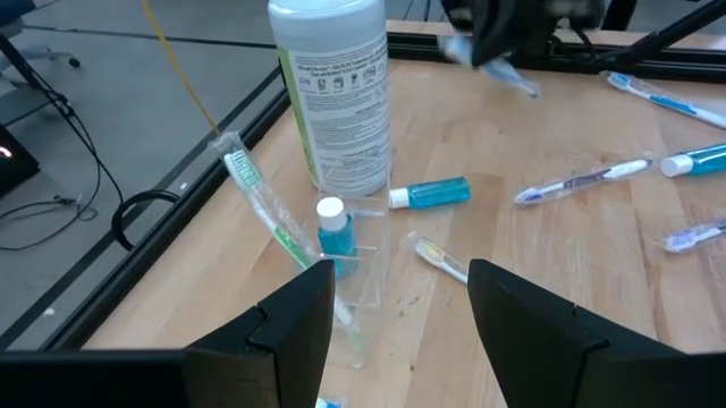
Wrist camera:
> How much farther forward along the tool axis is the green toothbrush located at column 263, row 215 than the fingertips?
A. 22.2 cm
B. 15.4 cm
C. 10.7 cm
B. 15.4 cm
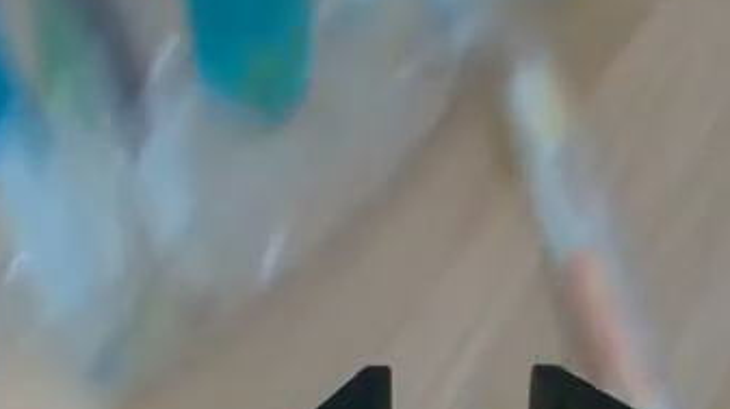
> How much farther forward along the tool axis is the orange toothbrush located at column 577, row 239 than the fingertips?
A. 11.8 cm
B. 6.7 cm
A. 11.8 cm
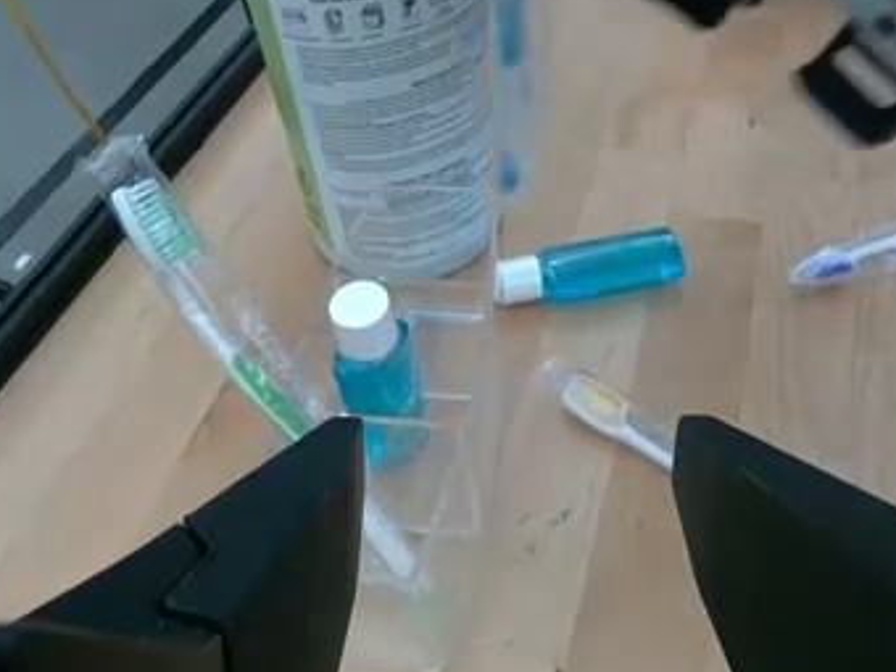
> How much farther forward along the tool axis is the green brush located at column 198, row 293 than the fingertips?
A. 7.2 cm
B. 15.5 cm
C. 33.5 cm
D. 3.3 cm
B. 15.5 cm
